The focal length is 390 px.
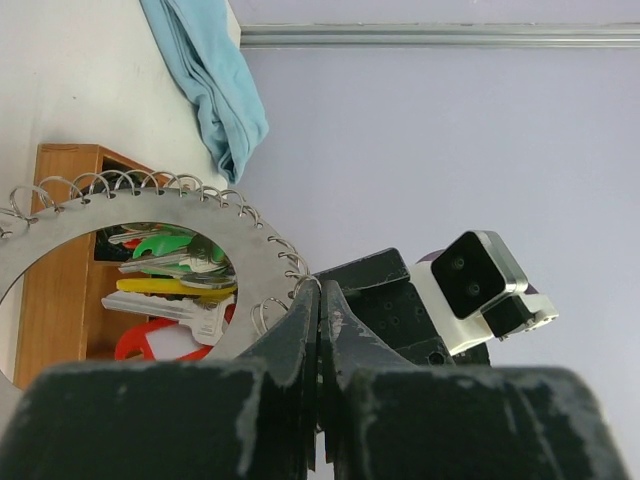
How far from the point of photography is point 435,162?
2.439 ft

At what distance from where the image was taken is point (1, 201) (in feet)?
0.859

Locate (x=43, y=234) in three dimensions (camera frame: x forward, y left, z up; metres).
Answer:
(0.181, 0.132, 0.002)

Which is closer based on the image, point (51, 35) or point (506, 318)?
point (506, 318)

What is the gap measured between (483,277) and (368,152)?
57.4 centimetres

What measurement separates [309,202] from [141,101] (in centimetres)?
38.1

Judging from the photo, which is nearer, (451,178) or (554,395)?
(554,395)

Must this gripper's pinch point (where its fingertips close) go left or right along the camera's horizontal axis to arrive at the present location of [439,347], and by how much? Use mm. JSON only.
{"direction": "right", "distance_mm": 60}

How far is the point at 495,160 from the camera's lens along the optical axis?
2.406 feet

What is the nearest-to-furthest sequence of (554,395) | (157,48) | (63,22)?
(554,395)
(63,22)
(157,48)

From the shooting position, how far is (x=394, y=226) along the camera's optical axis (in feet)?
2.410

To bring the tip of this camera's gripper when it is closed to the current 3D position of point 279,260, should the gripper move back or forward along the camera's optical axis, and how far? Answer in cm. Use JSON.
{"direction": "forward", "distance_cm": 2.7}

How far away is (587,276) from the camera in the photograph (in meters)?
0.690

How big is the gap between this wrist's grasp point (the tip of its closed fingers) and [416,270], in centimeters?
10.6

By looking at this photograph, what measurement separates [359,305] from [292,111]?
0.639 meters

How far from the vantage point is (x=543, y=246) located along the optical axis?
0.705m

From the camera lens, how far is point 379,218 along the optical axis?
0.739 m

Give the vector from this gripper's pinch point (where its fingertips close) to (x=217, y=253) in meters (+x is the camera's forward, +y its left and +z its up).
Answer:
(0.034, 0.049, 0.013)

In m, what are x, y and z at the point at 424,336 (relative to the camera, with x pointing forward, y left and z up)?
(0.210, -0.053, -0.052)

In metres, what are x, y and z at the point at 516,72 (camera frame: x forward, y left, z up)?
(0.751, -0.370, 0.324)

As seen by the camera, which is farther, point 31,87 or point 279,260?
point 31,87

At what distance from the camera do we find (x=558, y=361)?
2.222 ft

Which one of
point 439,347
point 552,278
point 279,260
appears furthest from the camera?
point 552,278

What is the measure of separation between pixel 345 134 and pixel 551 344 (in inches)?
21.18

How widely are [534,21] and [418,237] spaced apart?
46.6 centimetres

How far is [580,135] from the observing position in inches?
28.55

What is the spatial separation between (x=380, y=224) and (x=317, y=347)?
658mm
